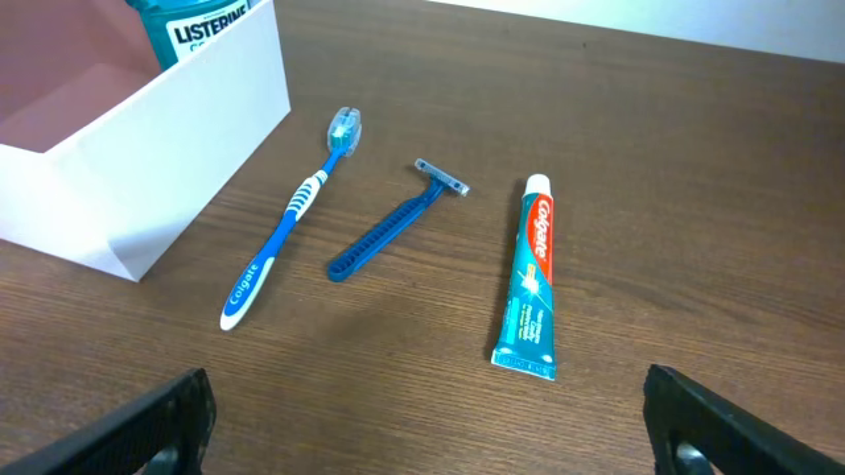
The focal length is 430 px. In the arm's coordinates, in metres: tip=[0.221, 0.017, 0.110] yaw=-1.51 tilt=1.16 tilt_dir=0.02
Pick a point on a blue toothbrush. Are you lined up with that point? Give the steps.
Blue toothbrush: at (345, 129)
Going straight down, the gripper lands: below the picture
Offset right in the picture ≈ -0.049 m
Offset up in the picture ≈ 0.240 m
Picture right, in the arm's axes = (cos(yaw), sin(yaw)) = (cos(-1.51), sin(-1.51)) = (0.061, -0.998)
Picture up, in the arm's axes = (-sin(yaw), cos(yaw)) = (0.998, 0.061)
Move = offset right * picture right + offset up * picture up = -0.049 * (0.061, -0.998) + 0.240 * (0.998, 0.061) = (0.237, 0.064) m
New position = tip + move = (0.221, 0.017) + (0.237, 0.064) = (0.458, 0.081) m
Length of the move = sqrt(0.237^2 + 0.064^2) = 0.245 m
Lined up (within 0.02 m)? 0.245 >= 0.02, so no
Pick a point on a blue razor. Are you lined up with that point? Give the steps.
Blue razor: at (409, 211)
Going straight down, the gripper lands: below the picture
Offset right in the picture ≈ 0.002 m
Offset up in the picture ≈ 0.171 m
Picture right, in the arm's axes = (cos(yaw), sin(yaw)) = (cos(-1.51), sin(-1.51)) = (0.061, -0.998)
Picture up, in the arm's axes = (-sin(yaw), cos(yaw)) = (0.998, 0.061)
Move = offset right * picture right + offset up * picture up = 0.002 * (0.061, -0.998) + 0.171 * (0.998, 0.061) = (0.171, 0.008) m
New position = tip + move = (0.221, 0.017) + (0.171, 0.008) = (0.392, 0.025) m
Length of the move = sqrt(0.171^2 + 0.008^2) = 0.171 m
Lined up (within 0.02 m)? 0.171 >= 0.02, so no
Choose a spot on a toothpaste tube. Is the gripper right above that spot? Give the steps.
Toothpaste tube: at (523, 354)
Going straight down, the gripper lands: below the picture
Offset right in the picture ≈ 0.065 m
Offset up in the picture ≈ 0.068 m
Picture right, in the arm's axes = (cos(yaw), sin(yaw)) = (cos(-1.51), sin(-1.51)) = (0.061, -0.998)
Picture up, in the arm's axes = (-sin(yaw), cos(yaw)) = (0.998, 0.061)
Move = offset right * picture right + offset up * picture up = 0.065 * (0.061, -0.998) + 0.068 * (0.998, 0.061) = (0.072, -0.061) m
New position = tip + move = (0.221, 0.017) + (0.072, -0.061) = (0.293, -0.044) m
Length of the move = sqrt(0.072^2 + (-0.061)^2) = 0.094 m
Lined up (within 0.02 m)? 0.094 >= 0.02, so no
